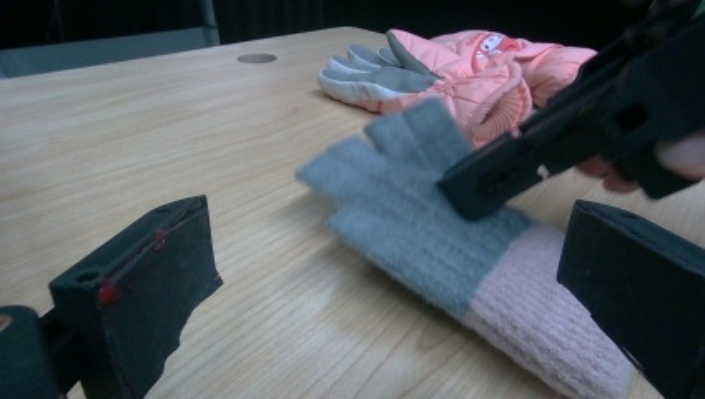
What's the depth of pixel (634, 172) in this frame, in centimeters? Looks like 15.1 centimeters.
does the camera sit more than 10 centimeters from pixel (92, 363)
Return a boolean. false
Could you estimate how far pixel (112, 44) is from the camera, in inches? It's roughly 54.7 inches from the lens.
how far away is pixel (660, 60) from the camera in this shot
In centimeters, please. Looks like 11.1 centimeters.
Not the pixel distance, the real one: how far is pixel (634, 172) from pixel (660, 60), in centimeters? Close to 5.7 centimeters.
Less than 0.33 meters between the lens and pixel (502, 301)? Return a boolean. true
